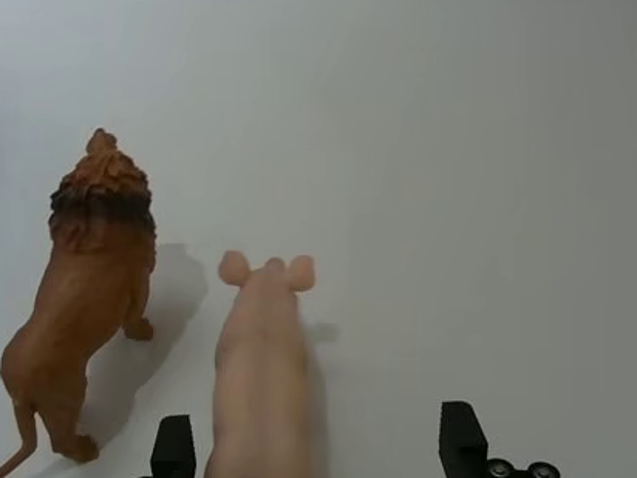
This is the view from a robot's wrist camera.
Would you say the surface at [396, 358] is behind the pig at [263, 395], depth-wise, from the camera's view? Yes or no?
yes

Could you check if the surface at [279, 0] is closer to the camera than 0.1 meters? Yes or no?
no

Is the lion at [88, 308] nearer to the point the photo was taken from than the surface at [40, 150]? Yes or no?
yes

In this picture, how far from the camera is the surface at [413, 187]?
approx. 0.280 meters

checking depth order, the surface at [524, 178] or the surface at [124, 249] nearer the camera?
the surface at [124, 249]

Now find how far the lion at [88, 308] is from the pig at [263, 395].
approx. 0.060 meters

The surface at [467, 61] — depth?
approx. 0.329 meters

